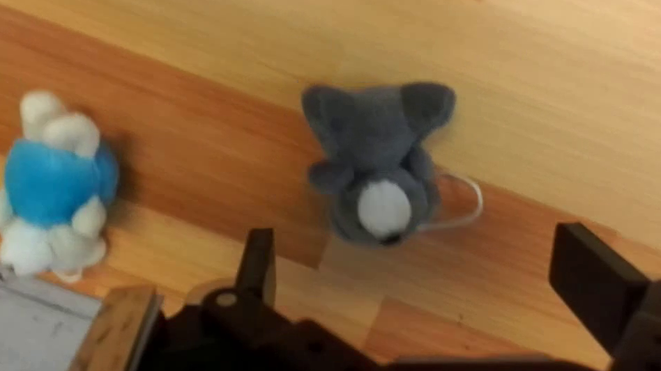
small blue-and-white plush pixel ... (52, 182)
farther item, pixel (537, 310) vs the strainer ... Not visible.
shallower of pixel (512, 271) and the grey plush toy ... The grey plush toy.
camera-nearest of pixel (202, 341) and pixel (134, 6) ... Pixel (202, 341).
